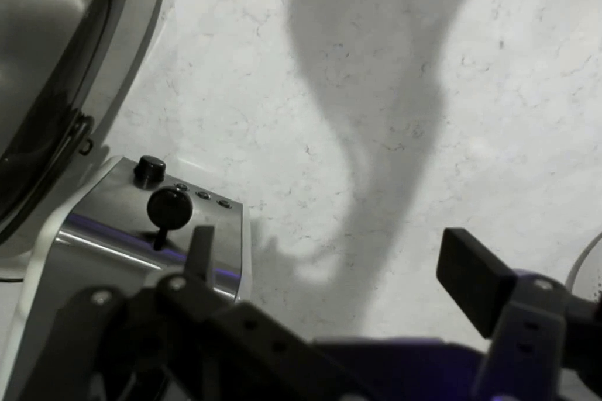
For my lab report, what is the width of the round black knob at pixel column 170, row 204 in mm? Reply in plain English.
32 mm or so.
what is distance of the round black knob at pixel column 170, row 204 to the camera
Answer in mm. Reply in plain English.
It's 301 mm away.
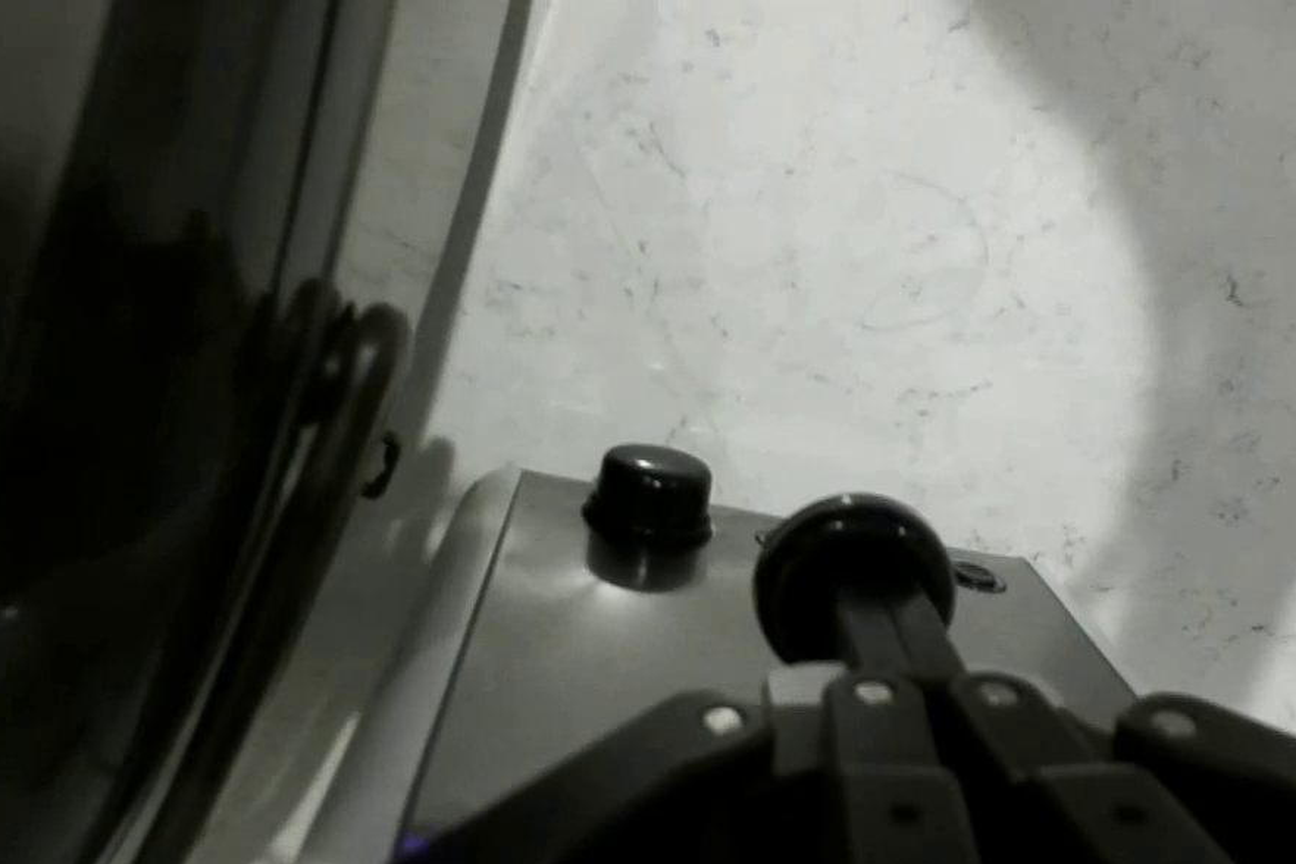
what is distance of the round black knob at pixel column 647, row 509 to the camera
Answer in mm. Reply in plain English.
It's 242 mm away.
